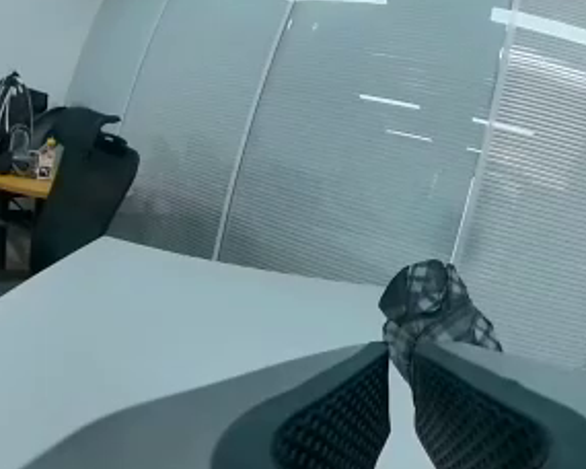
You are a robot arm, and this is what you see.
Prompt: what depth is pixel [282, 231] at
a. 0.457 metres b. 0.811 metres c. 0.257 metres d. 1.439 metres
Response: d

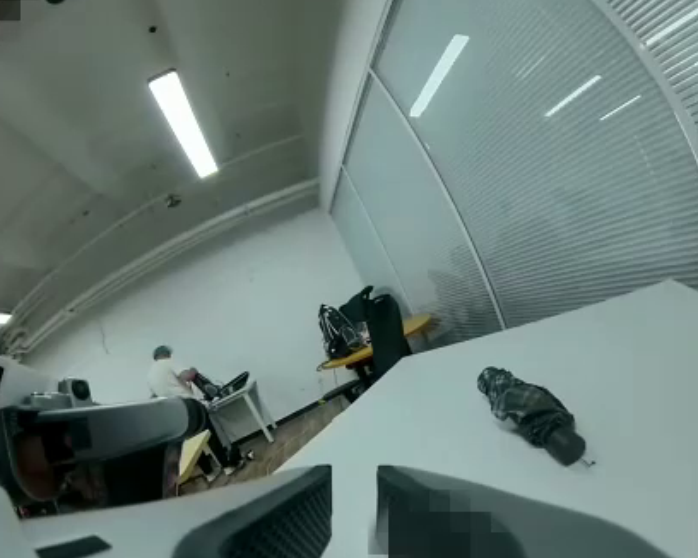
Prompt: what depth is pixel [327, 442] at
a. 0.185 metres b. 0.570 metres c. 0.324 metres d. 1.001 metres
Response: b

